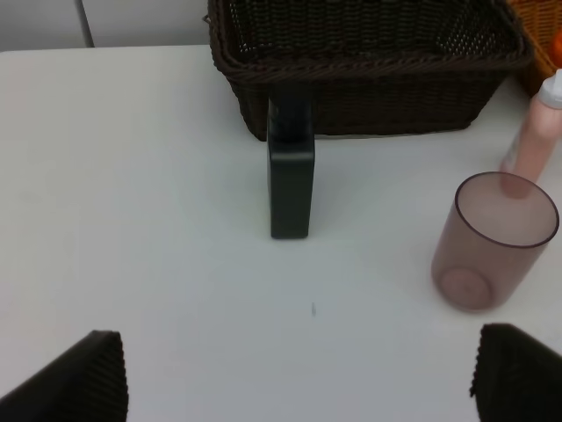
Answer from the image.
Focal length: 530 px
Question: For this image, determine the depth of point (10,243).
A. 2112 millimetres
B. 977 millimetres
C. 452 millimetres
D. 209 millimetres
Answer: C

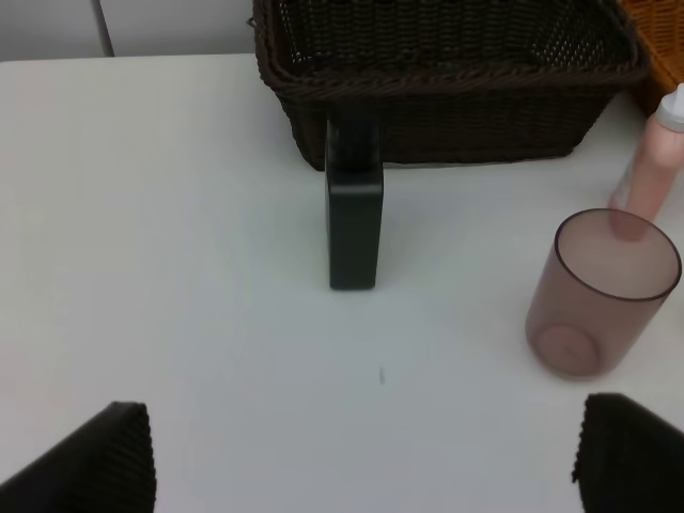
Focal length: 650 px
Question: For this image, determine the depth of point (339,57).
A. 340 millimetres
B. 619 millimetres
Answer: B

